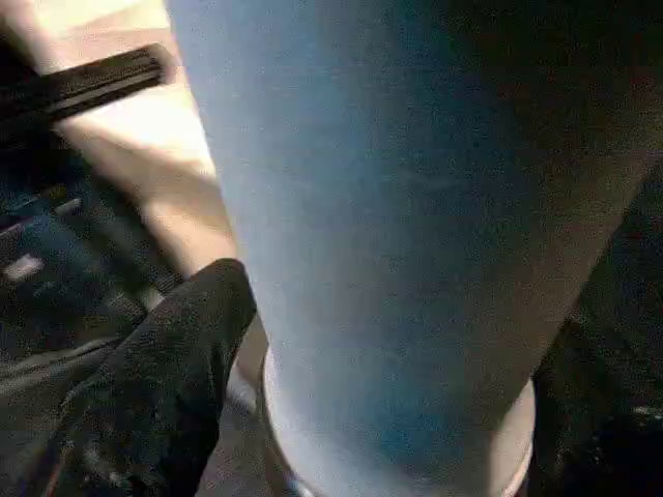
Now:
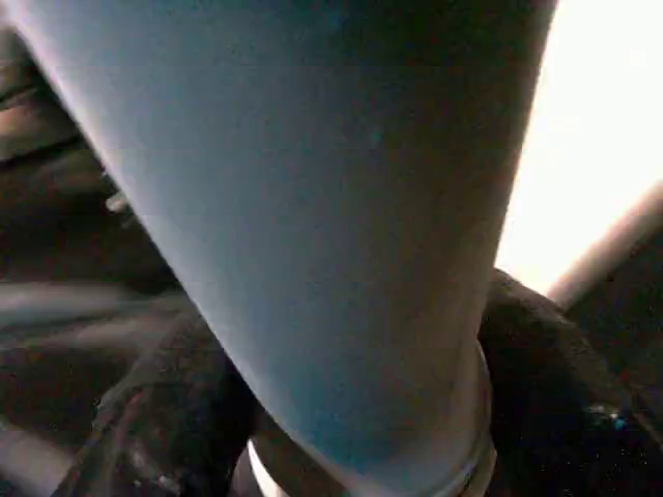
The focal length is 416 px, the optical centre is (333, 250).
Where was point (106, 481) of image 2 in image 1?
on the gripper
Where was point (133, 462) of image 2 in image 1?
on the gripper
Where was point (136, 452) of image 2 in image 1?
on the gripper
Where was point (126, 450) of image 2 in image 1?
on the gripper
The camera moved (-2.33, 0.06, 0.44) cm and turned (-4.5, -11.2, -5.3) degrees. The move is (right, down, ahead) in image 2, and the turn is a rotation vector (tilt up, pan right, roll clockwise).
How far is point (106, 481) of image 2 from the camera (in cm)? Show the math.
Same point in image 1: it moves with the camera, so can't triangulate
Estimated depth ≈ 5.5 cm
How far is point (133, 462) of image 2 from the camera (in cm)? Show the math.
Same point in image 1: it moves with the camera, so can't triangulate
Estimated depth ≈ 5.7 cm
